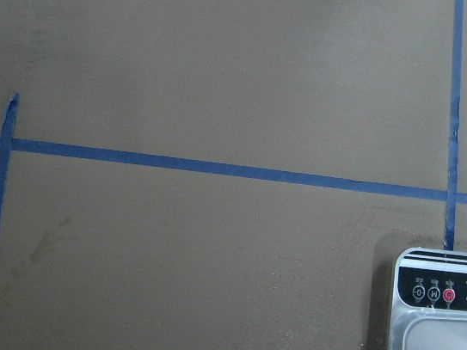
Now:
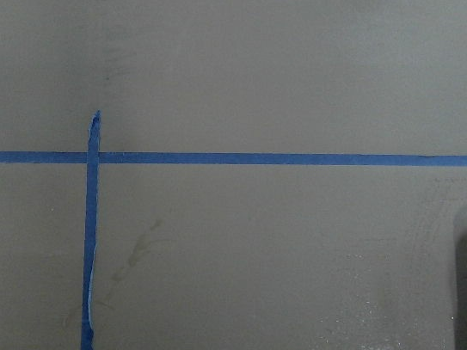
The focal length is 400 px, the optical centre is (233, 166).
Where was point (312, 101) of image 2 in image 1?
[247, 110]
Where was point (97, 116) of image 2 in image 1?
[15, 99]
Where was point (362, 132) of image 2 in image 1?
[294, 148]
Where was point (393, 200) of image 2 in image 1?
[316, 221]
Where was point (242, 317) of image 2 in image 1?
[146, 326]
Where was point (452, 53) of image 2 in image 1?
[395, 80]
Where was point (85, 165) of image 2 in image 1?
out of view
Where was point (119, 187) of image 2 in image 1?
[30, 178]
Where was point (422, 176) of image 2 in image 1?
[349, 200]
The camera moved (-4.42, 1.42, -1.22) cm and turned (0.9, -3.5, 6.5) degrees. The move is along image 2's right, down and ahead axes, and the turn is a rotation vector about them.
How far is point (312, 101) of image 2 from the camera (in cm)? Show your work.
In image 1: (247, 110)
Lens distortion: small
Without the rotation = (247, 110) rotated by (-0.9, 3.5, -6.5) degrees = (265, 114)
Shift in x = 265 - 312 = -47 px
Pixels from centre = 265 - 233 = 32 px
Depth = (focal length · move right - pixels from centre · move ahead) / shift = (400 · (-4.42) - 32 · (-1.22)) / (-47) = (-1768 - (-39.04)) / (-47) = -1728.96 / (-47) = 36.8 cm
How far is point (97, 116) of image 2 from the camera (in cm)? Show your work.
In image 1: (15, 99)
Lens distortion: small
Without the rotation = (15, 99) rotated by (-0.9, 3.5, -6.5) degrees = (41, 130)
Shift in x = 41 - 97 = -56 px
Pixels from centre = 41 - 233 = -192 px
Depth = (focal length · move right - pixels from centre · move ahead) / shift = (400 · (-4.42) - (-192) · (-1.22)) / (-56) = (-1768 - 234.24) / (-56) = -2002.24 / (-56) = 35.8 cm
